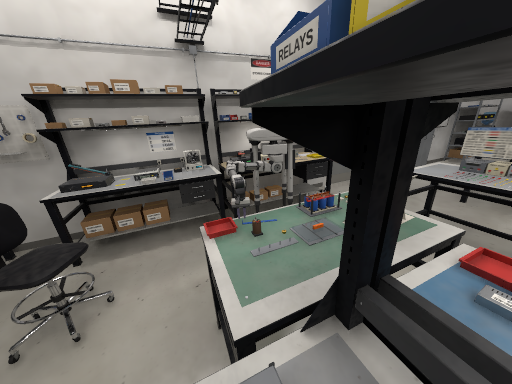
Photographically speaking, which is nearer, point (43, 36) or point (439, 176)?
point (439, 176)

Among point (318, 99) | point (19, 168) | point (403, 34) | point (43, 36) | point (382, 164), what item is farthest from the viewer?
point (19, 168)

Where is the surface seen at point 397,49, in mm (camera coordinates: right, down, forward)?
(73, -73, 98)

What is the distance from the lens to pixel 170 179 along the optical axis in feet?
7.657

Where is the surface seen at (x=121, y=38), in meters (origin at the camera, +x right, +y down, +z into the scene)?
(-1.641, -1.872, 2.325)

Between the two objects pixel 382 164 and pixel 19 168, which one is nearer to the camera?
pixel 382 164

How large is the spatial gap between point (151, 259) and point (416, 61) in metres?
2.659

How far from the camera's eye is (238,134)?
127.54 inches

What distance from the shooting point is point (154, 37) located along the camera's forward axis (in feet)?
8.013

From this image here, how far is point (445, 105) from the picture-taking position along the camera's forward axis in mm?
532

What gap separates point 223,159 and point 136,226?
162.3cm

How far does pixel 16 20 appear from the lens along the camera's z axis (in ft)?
6.479

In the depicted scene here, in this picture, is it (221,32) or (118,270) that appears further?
(221,32)

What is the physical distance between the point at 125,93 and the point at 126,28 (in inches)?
33.07

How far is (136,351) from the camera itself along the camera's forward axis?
132.4cm

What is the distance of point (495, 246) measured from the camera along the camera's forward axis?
2145 mm

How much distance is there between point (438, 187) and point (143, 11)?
170.54 inches

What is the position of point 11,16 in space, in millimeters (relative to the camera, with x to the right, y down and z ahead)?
(-2508, -1800, 1955)

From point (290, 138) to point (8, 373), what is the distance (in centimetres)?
228.6

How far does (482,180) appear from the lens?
5.754 feet

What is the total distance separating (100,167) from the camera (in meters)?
2.556

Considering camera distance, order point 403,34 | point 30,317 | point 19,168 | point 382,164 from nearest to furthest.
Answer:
point 403,34 < point 382,164 < point 30,317 < point 19,168

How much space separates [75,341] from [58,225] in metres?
1.240
